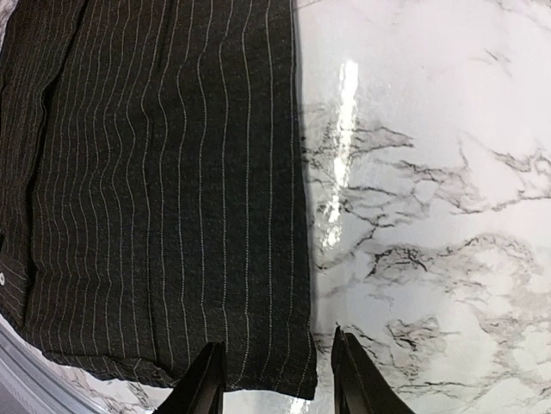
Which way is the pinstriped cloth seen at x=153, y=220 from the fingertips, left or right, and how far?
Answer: 6.1 centimeters left to line up with the pinstriped cloth seen at x=153, y=220.
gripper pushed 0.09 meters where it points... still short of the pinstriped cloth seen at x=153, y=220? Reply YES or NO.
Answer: NO
